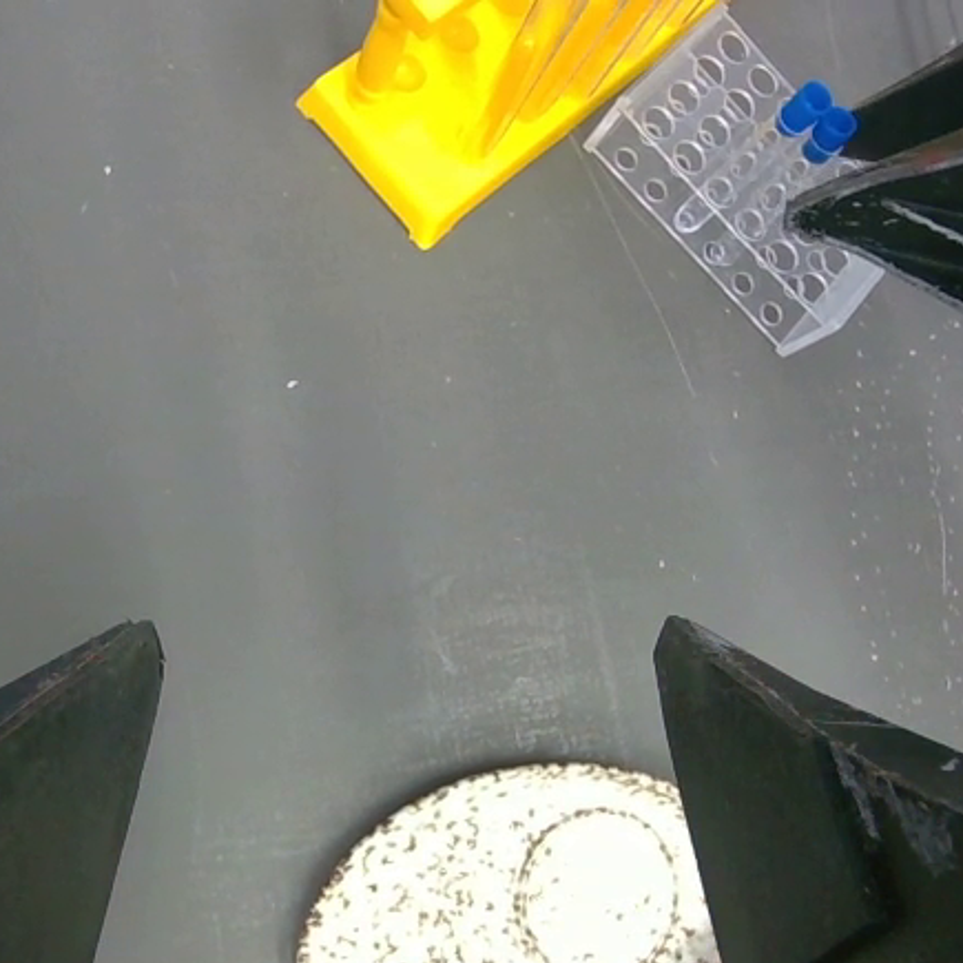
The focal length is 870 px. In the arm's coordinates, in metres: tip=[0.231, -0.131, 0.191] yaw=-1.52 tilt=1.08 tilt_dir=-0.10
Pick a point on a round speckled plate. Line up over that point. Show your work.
Round speckled plate: at (516, 917)
Spot straight below the gripper: (281, 674)
Gap right in the image ≈ 0.089 m
Gap up in the image ≈ -0.090 m
Image right, in the arm's axes = (cos(yaw), sin(yaw)) = (cos(-1.52), sin(-1.52)) = (0.051, -0.999)
Image up, in the arm's axes = (-sin(yaw), cos(yaw)) = (0.999, 0.051)
Move = gap right × image right + gap up × image up = 0.089 × (0.051, -0.999) + (-0.090) × (0.999, 0.051) = (-0.085, -0.094) m
New position = tip + move = (0.231, -0.131) + (-0.085, -0.094) = (0.146, -0.225) m
Length of the move = √((-0.085)² + (-0.094)²) = 0.127 m
Lined up already (within 0.02 m)? 0.127 ≥ 0.02, so no
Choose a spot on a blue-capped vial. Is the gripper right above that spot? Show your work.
Blue-capped vial: at (813, 100)
Spot straight below the gripper: (281, 674)
Gap right in the image ≈ 0.172 m
Gap up in the image ≈ 0.199 m
Image right, in the arm's axes = (cos(yaw), sin(yaw)) = (cos(-1.52), sin(-1.52)) = (0.051, -0.999)
Image up, in the arm's axes = (-sin(yaw), cos(yaw)) = (0.999, 0.051)
Move = gap right × image right + gap up × image up = 0.172 × (0.051, -0.999) + 0.199 × (0.999, 0.051) = (0.208, -0.162) m
New position = tip + move = (0.231, -0.131) + (0.208, -0.162) = (0.439, -0.293) m
Length of the move = √(0.208² + (-0.162)²) = 0.264 m
Lined up (within 0.02 m)? 0.264 ≥ 0.02, so no
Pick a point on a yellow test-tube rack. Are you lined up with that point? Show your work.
Yellow test-tube rack: at (459, 89)
Spot straight below the gripper: (281, 674)
Gap right in the image ≈ 0.064 m
Gap up in the image ≈ 0.236 m
Image right, in the arm's axes = (cos(yaw), sin(yaw)) = (cos(-1.52), sin(-1.52)) = (0.051, -0.999)
Image up, in the arm's axes = (-sin(yaw), cos(yaw)) = (0.999, 0.051)
Move = gap right × image right + gap up × image up = 0.064 × (0.051, -0.999) + 0.236 × (0.999, 0.051) = (0.239, -0.052) m
New position = tip + move = (0.231, -0.131) + (0.239, -0.052) = (0.470, -0.183) m
Length of the move = √(0.239² + (-0.052)²) = 0.245 m
Lined up (within 0.02 m)? 0.245 ≥ 0.02, so no
